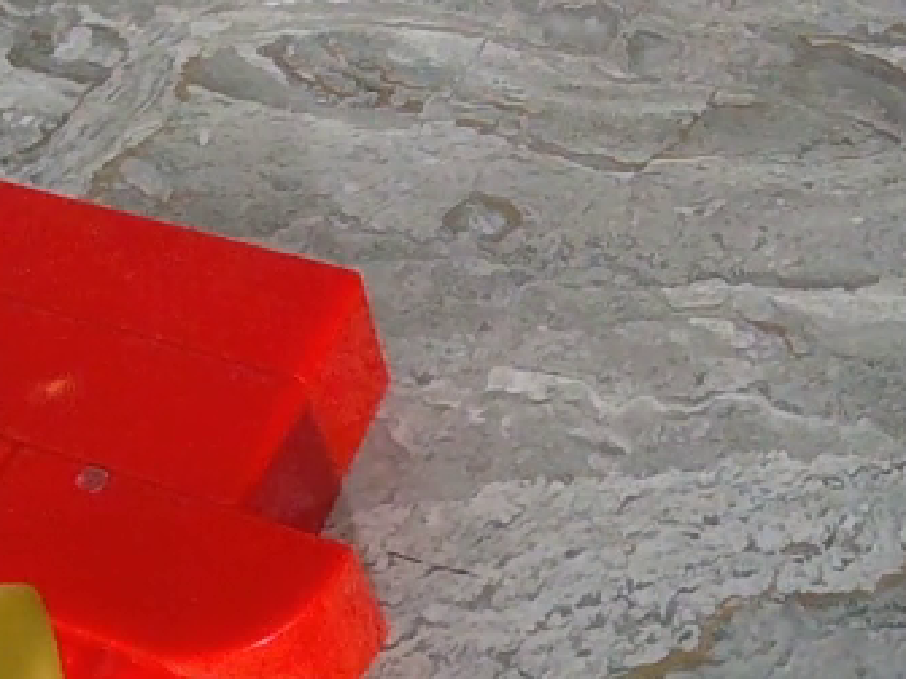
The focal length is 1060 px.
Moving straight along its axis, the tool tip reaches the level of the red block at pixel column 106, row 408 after 4.6 centimeters.
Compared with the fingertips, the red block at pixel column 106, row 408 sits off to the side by 6.1 centimeters to the left.
